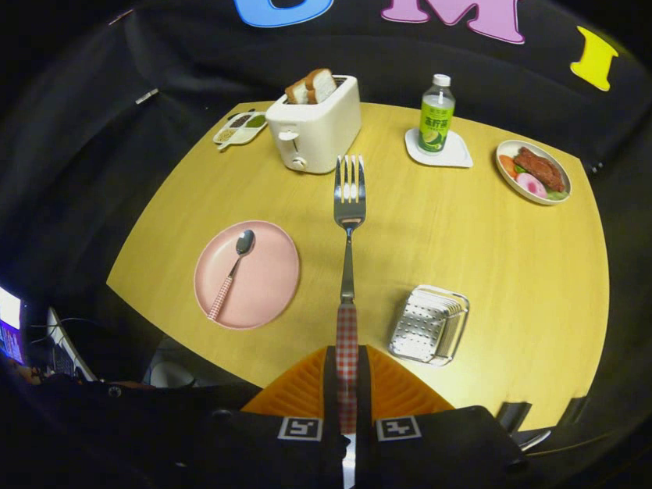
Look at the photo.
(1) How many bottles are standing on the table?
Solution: There is one bottle on the table.
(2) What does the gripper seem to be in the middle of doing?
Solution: moving a fork
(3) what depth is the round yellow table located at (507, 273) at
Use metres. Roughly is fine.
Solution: ~0.35 m
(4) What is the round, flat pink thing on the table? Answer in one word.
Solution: plate
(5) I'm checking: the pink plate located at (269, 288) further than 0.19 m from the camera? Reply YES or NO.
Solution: YES
